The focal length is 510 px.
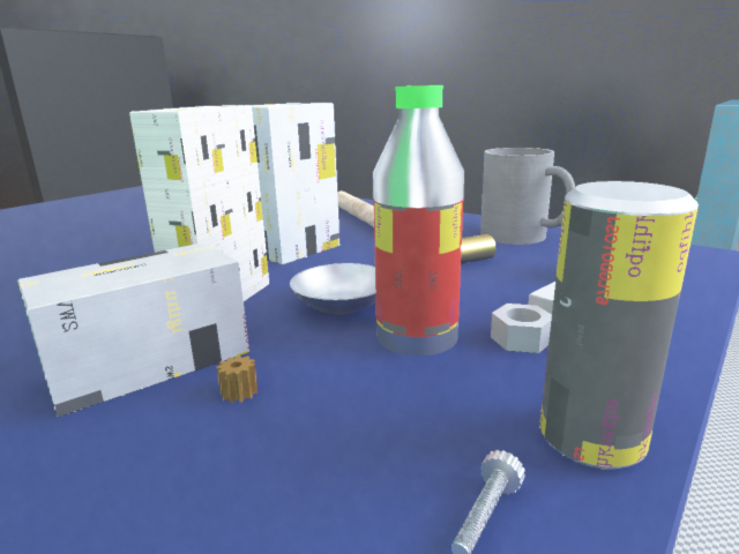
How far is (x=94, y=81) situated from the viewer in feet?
5.319

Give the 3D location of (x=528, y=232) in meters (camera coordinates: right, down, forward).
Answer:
(0.186, -0.052, 0.599)

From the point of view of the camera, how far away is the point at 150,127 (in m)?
0.371

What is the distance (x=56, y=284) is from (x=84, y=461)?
0.365 ft

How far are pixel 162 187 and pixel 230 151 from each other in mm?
65

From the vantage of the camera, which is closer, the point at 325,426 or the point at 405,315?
the point at 325,426

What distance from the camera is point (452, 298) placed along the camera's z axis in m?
0.357

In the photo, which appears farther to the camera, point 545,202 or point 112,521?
point 545,202

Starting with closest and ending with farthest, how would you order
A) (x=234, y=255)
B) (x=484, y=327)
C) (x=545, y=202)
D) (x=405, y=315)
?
(x=405, y=315) < (x=484, y=327) < (x=234, y=255) < (x=545, y=202)

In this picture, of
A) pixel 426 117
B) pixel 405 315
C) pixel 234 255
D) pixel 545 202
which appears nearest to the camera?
pixel 426 117

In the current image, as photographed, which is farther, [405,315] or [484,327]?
[484,327]

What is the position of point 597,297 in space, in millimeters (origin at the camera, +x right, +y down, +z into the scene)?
(99, 9, 222)

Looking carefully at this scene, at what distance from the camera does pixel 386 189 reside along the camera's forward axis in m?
0.331

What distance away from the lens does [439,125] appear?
32.7 centimetres

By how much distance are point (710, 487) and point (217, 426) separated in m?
1.384

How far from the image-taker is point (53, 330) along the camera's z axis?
0.289 m

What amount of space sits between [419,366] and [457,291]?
0.060 meters

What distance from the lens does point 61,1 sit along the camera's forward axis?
2.264m

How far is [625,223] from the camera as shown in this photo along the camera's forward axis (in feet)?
0.679

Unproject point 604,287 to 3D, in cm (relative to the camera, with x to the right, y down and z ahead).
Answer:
(10.1, 0.5, 21.9)

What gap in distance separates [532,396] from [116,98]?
178.8 centimetres

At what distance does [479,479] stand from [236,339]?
19.5cm

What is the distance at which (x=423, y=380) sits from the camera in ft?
1.090
